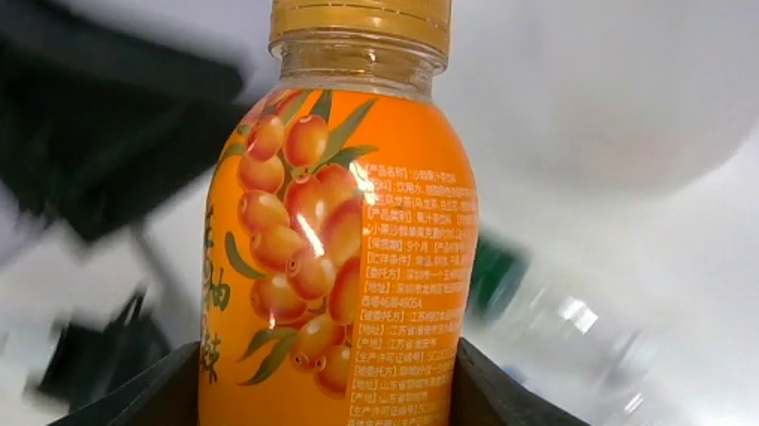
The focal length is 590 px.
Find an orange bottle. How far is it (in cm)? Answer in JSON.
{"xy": [341, 218], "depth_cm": 10.5}
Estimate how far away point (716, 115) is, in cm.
40.2
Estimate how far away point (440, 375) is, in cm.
11.8
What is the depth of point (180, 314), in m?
0.597
